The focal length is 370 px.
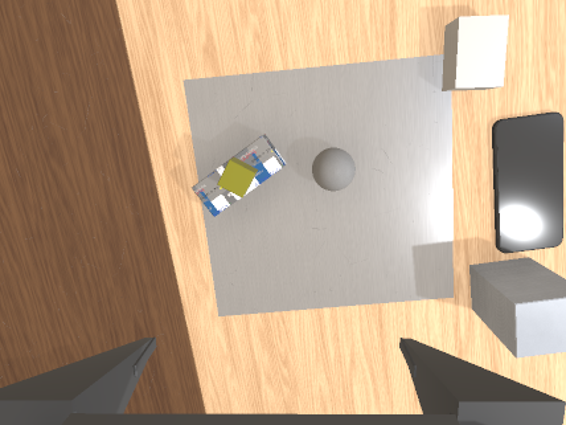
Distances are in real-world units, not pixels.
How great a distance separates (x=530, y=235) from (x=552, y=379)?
0.615ft

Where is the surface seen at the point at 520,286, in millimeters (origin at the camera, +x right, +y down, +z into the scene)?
(223, 69, 340)

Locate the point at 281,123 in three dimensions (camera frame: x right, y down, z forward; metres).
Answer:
(-0.002, -0.091, 0.374)

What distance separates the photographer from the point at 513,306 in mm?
316

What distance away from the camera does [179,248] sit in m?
0.413

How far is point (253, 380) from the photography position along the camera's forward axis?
0.449m

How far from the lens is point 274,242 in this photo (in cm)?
40.5

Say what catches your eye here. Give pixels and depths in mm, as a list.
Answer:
- phone [528,182]: 367 mm
- ball [333,168]: 340 mm
- block [237,176]: 330 mm
- box [530,307]: 314 mm

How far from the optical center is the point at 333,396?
44.9 cm

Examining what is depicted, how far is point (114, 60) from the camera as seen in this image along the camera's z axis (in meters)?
0.946

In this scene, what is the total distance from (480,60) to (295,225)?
0.777 ft

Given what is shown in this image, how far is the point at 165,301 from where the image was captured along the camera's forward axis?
1.105m

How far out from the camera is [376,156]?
0.377 meters
